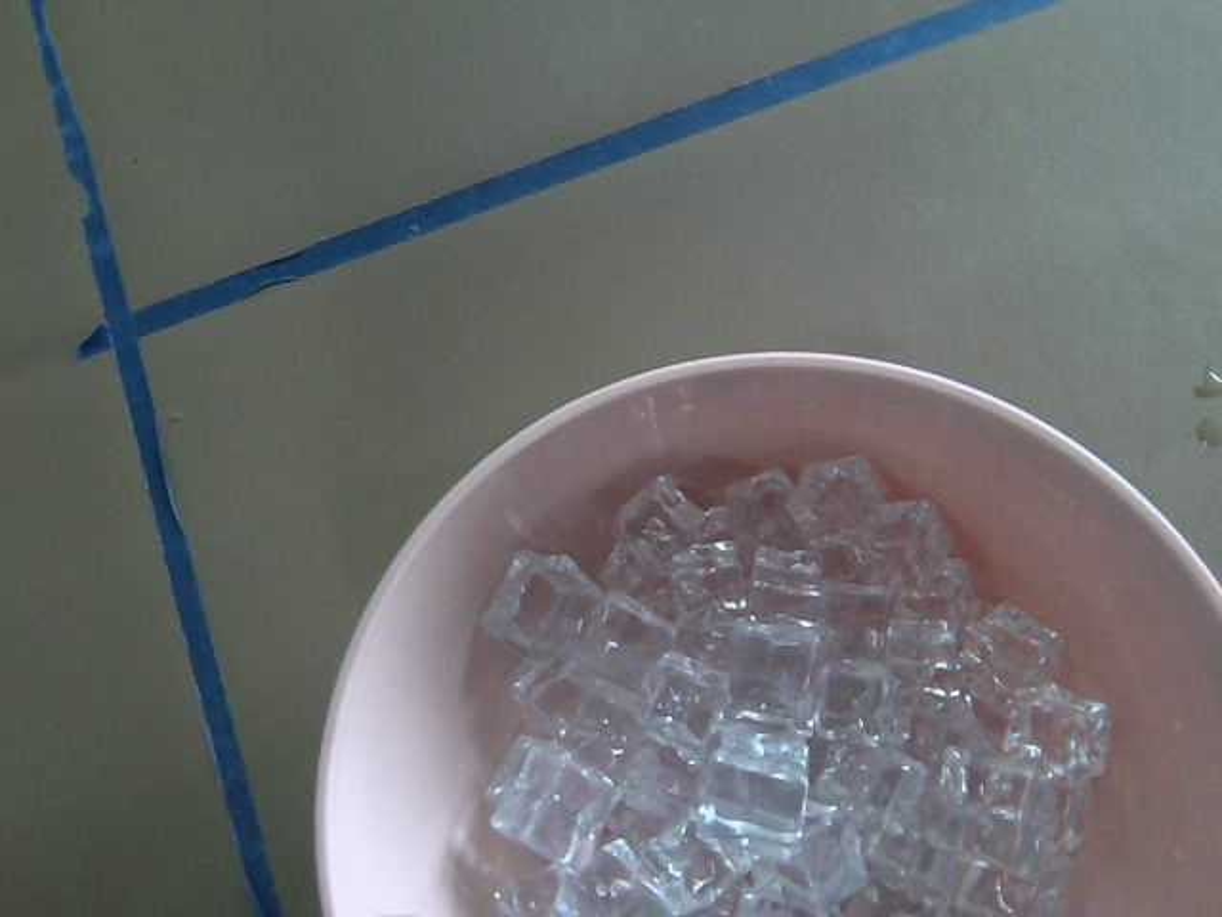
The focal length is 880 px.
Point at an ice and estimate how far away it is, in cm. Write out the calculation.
Position in the image: (545, 600)
Opposite edges: (519, 650), (566, 556)
Size in pixels = sqrt((566 - 519)**2 + (650 - 556)**2) = 105 px
Actual size ~ 2.9 cm
Depth = focal length * actual size / size in pixels = 880 * 2.9 / 105 = 24.3 cm
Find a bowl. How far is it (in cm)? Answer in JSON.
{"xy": [1058, 535], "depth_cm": 20.4}
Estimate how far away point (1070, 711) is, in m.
0.227
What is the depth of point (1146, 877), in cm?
21.1
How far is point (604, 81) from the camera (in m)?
0.300
